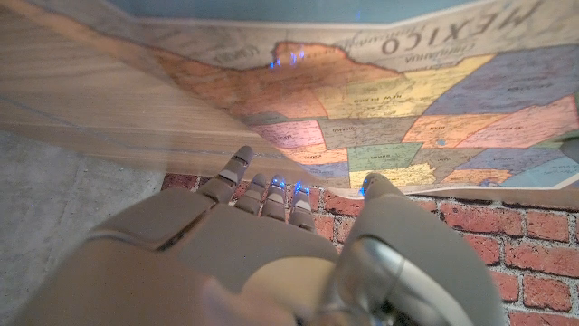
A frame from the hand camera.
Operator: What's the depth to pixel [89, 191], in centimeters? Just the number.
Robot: 49.8
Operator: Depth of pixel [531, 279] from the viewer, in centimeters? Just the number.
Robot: 44.6
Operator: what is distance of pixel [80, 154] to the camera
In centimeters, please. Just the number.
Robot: 47.4
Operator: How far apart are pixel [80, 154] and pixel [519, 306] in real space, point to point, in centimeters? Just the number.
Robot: 104.7
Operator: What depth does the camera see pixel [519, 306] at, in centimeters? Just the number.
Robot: 44.2
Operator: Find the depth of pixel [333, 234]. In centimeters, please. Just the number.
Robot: 53.4
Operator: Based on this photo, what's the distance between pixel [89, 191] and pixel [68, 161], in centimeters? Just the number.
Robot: 7.8
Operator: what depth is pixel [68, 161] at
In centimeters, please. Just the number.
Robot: 45.7
